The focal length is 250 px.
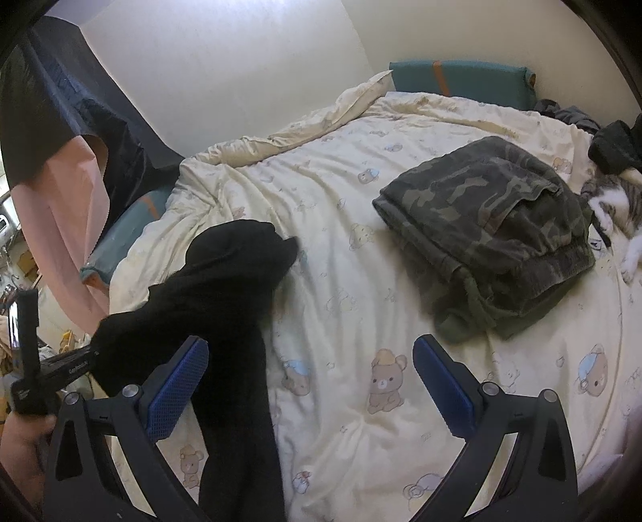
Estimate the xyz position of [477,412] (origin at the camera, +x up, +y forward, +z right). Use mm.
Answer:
(-45, 54, 52)

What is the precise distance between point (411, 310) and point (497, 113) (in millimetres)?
676

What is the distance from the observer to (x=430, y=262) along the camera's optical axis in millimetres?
252

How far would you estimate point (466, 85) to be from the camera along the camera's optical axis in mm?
648

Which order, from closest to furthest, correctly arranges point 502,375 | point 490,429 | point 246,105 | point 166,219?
point 490,429 → point 502,375 → point 166,219 → point 246,105

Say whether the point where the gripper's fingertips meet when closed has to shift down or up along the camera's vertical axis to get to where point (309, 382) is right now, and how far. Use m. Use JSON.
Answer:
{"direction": "down", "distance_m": 0.101}

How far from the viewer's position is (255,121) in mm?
1374

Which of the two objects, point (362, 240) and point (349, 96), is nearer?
point (362, 240)

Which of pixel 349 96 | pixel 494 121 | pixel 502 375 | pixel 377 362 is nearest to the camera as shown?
pixel 502 375

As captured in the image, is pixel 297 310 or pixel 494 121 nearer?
pixel 297 310

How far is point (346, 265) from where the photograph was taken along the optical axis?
37.9cm

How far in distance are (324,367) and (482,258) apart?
21.5cm

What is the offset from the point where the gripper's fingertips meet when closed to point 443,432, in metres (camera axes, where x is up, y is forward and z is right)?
(-0.114, 0.036, 0.120)

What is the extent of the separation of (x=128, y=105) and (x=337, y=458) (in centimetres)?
177.0

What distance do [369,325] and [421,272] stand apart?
3.60 inches

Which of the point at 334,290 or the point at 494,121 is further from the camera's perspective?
the point at 494,121

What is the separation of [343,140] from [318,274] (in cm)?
60.9

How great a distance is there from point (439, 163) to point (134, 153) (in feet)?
3.625

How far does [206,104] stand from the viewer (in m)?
1.211

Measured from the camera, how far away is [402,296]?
0.296 meters

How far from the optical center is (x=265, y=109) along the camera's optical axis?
1345mm

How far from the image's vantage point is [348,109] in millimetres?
909

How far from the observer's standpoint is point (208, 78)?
1.110 meters

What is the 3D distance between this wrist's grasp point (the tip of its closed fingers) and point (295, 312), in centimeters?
23.1

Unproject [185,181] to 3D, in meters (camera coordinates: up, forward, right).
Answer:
(0.393, 0.976, -0.573)

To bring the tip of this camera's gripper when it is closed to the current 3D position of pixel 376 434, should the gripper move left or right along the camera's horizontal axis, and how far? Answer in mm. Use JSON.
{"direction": "right", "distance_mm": 65}

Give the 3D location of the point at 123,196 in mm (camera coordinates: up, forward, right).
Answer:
(290, 761, -767)
